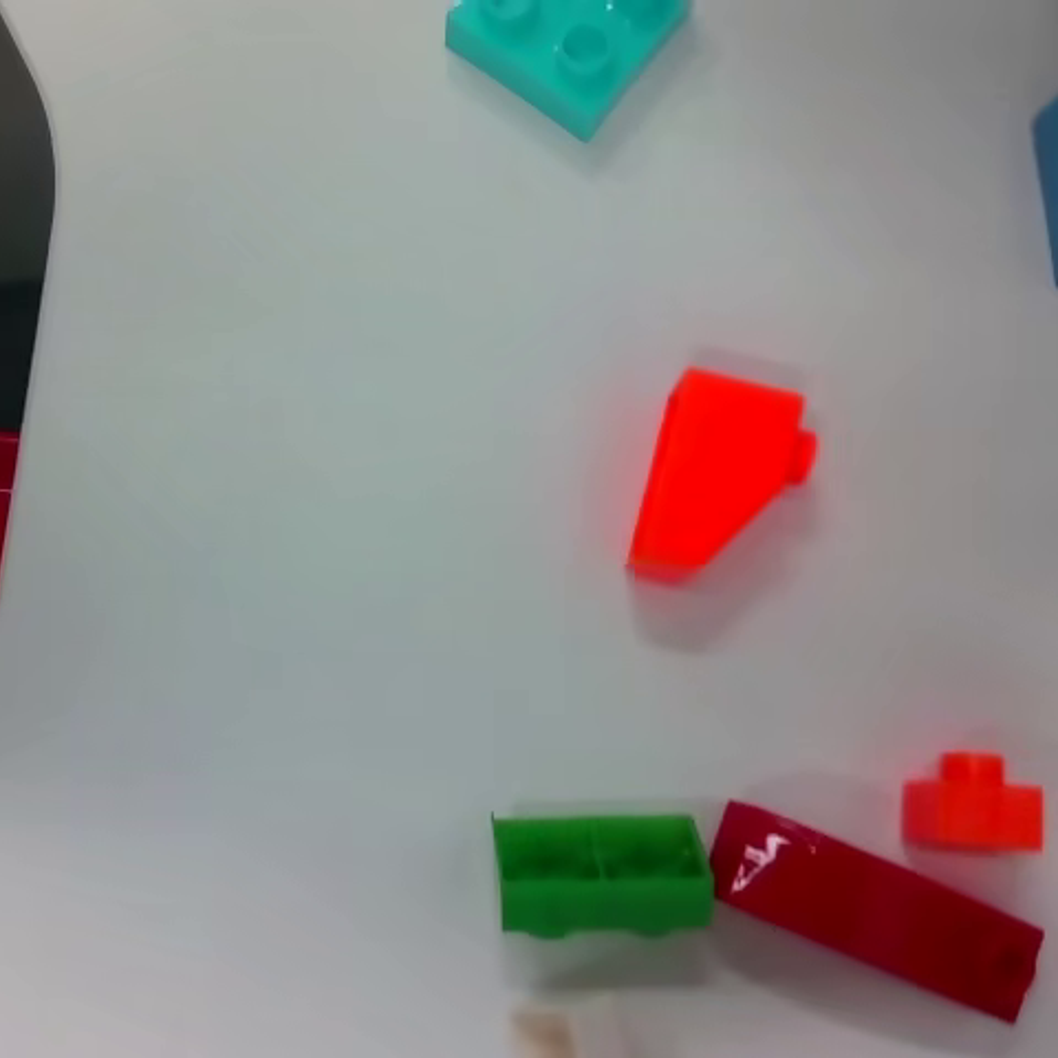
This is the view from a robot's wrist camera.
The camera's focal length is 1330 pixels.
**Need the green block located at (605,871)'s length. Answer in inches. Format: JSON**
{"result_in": 1.2}

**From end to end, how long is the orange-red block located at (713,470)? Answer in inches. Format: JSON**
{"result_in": 1.2}

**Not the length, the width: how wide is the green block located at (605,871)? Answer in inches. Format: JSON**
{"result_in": 0.7}

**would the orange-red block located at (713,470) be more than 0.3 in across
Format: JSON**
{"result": true}

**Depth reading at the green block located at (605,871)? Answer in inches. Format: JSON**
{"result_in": 7.8}

